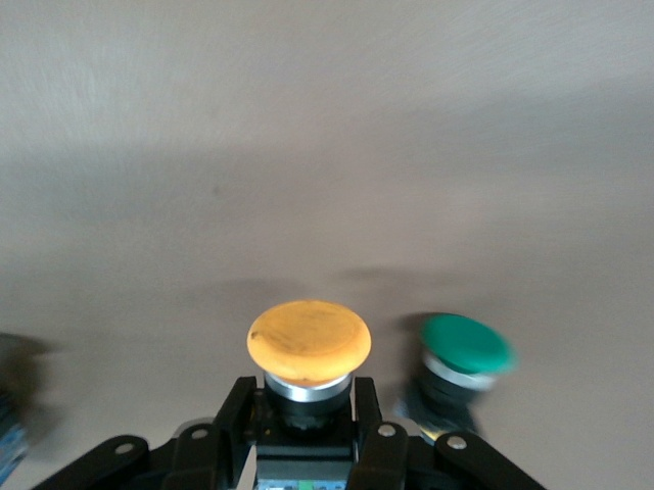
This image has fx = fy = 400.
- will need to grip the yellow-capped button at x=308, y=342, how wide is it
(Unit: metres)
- about 0.038 m
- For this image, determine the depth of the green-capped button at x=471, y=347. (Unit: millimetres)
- about 168 mm
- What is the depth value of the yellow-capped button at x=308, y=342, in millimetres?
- about 118 mm
